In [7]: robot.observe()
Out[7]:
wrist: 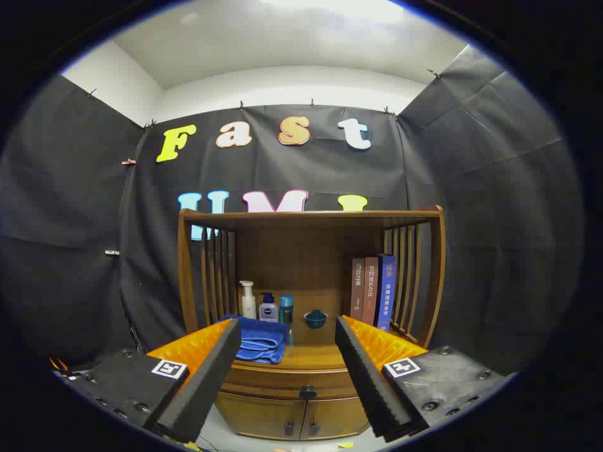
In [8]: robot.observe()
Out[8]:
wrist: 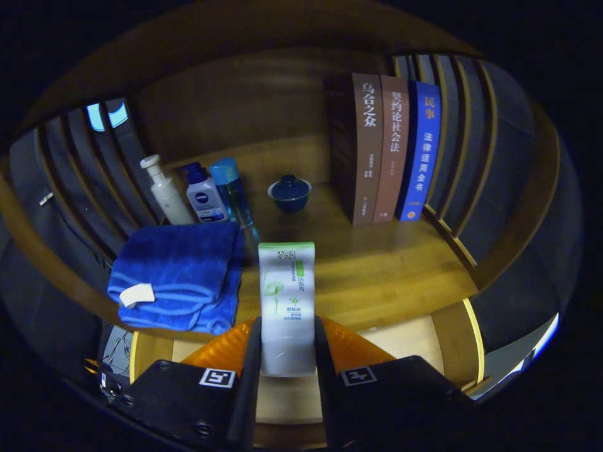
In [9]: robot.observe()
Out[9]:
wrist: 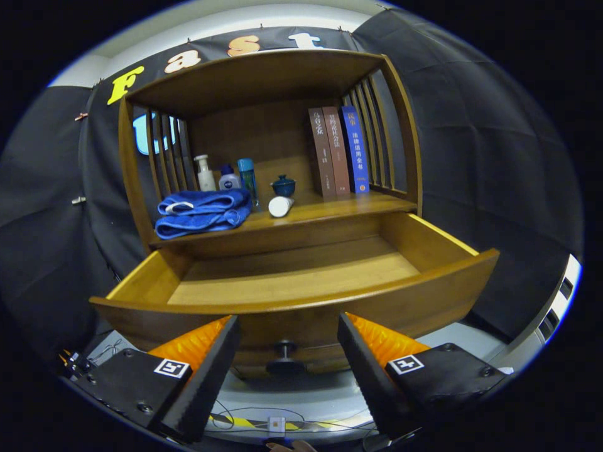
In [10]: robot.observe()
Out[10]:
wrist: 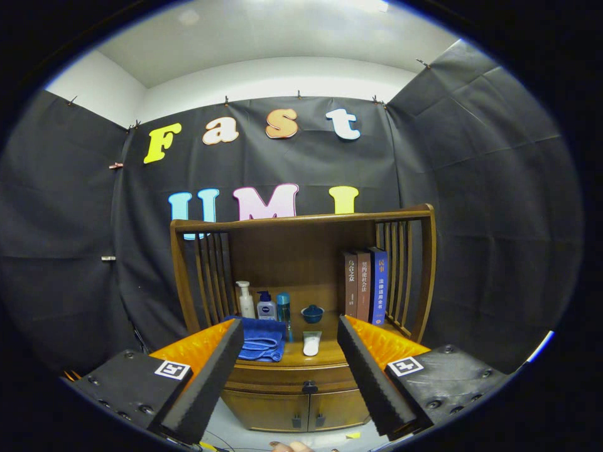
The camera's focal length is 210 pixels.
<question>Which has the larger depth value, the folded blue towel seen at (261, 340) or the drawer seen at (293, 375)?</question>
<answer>The folded blue towel</answer>
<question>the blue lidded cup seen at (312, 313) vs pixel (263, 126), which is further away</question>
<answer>Pixel (263, 126)</answer>
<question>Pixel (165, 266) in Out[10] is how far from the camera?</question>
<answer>Around 0.989 m</answer>
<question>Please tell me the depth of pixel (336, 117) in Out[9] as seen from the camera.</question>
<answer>Around 0.450 m</answer>
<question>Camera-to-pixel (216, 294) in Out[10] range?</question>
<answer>Around 0.543 m</answer>
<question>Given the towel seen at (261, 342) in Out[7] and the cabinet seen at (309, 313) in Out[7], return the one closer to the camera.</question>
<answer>The towel</answer>
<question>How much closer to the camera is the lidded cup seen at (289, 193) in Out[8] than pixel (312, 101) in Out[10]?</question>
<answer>0.888 m</answer>
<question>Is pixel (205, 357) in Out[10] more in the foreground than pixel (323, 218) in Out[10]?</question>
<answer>Yep</answer>
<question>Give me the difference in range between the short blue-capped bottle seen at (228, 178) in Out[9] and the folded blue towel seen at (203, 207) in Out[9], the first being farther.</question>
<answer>Around 0.172 m</answer>
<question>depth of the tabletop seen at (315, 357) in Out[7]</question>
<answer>Around 0.393 m</answer>
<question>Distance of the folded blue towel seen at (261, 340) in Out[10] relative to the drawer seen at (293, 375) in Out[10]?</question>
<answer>Around 0.131 m</answer>
